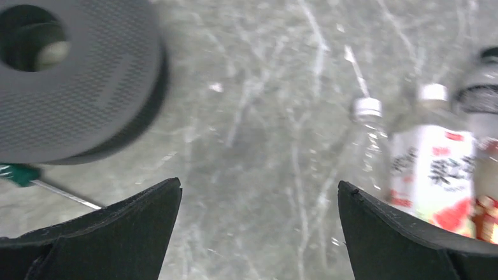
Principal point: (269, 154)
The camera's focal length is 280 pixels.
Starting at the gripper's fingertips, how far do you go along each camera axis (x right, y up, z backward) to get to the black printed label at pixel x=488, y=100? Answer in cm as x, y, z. (28.2, 8.6, -19.2)
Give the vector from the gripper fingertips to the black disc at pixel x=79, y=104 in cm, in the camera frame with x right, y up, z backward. (-14.7, 5.8, -7.1)
